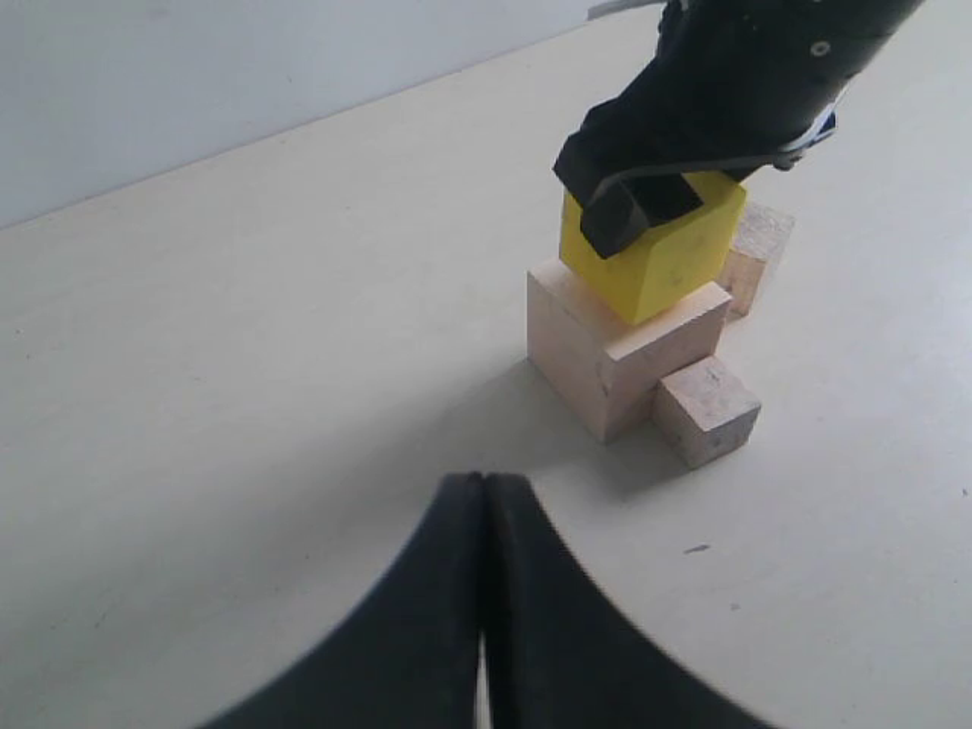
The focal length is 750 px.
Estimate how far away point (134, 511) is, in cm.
42.1
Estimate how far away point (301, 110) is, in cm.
64.8
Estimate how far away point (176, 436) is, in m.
0.452
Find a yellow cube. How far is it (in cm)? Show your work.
Pixel: (679, 254)
Edge pixels: (566, 264), (731, 237)
Size in the image = √((731 − 566)² + (264 − 237)²) = 167 px
True size ≈ 8.0 cm
Distance from the camera = focal length × true size ÷ size in the image = 750 × 8.0 ÷ 167 = 35.9 cm
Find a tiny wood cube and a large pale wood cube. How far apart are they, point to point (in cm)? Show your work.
Tiny wood cube: at (703, 413), depth ≈ 40.1 cm
Large pale wood cube: at (764, 228), depth ≈ 47.7 cm
Gap in the image plane ≈ 12.5 cm
Depth gap = 47.7 − 40.1 = 7.6 cm
Total distance = √(gap in the image plane² + depth gap²) = √(12.5² + 7.6²) = 14.6 cm
